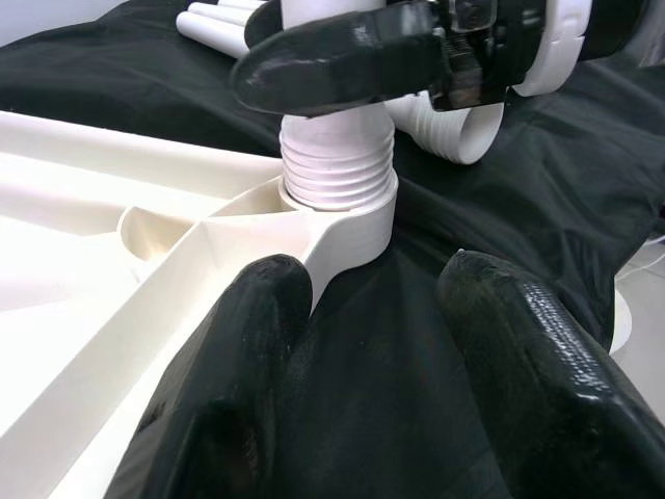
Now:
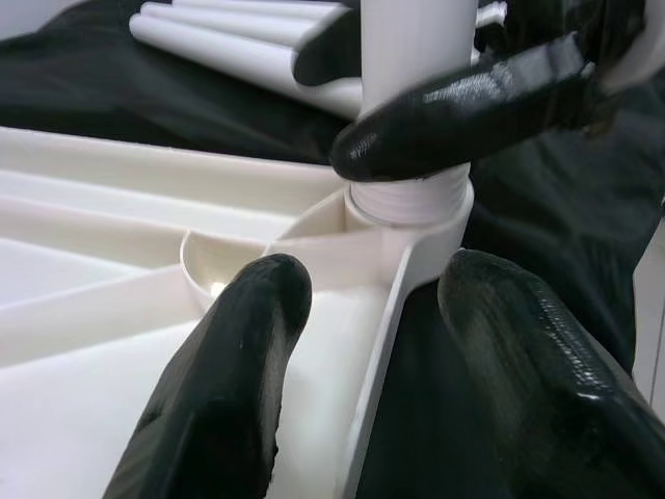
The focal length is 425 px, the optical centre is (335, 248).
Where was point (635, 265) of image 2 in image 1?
[620, 265]
